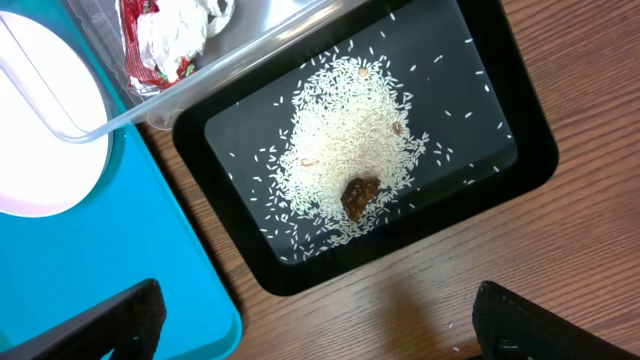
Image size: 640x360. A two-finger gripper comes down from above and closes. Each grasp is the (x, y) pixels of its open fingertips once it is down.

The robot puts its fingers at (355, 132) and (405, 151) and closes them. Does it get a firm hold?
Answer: No

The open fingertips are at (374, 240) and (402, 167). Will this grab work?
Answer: No

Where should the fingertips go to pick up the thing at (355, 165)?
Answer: [[329, 183], [391, 192]]

